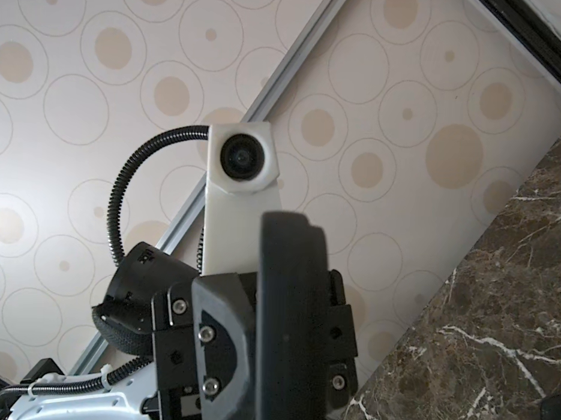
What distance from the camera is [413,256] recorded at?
738 millimetres

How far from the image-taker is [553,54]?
0.686 metres

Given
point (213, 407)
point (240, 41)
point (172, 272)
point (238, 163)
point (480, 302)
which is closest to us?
point (213, 407)

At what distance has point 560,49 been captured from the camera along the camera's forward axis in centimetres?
68.4

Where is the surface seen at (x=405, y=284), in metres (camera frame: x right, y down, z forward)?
(0.236, 0.133, 0.742)

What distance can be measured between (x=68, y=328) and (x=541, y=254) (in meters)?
0.773

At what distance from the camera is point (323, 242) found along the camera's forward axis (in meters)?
0.079

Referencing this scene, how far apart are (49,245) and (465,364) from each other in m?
0.690

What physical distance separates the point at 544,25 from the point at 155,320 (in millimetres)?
763

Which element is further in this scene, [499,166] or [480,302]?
[499,166]

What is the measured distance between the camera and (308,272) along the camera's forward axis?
0.076 meters

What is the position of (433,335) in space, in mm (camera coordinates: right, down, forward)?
(239, 185, 610)

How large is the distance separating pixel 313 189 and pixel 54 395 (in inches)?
19.18

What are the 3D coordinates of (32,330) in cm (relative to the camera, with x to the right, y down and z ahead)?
(-44.8, 20.6, 72.0)

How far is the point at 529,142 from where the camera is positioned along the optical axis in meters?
0.728

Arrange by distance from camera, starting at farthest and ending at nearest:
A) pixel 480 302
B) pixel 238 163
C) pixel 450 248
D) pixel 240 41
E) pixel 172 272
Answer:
pixel 450 248, pixel 240 41, pixel 480 302, pixel 172 272, pixel 238 163

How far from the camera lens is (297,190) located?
718 millimetres

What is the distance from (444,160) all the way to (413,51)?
0.598 feet

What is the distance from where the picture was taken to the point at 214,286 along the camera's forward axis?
0.164 m

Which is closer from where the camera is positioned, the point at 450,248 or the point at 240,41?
the point at 240,41

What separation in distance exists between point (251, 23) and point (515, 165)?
20.40 inches

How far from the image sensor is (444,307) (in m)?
0.636

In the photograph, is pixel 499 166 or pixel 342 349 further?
pixel 499 166
